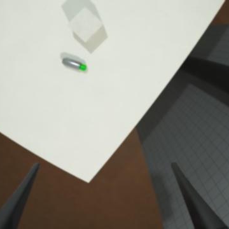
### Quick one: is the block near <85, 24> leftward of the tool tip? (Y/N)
Y

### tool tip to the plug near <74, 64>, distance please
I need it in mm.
279

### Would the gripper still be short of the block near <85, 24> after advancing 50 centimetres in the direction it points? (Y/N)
N

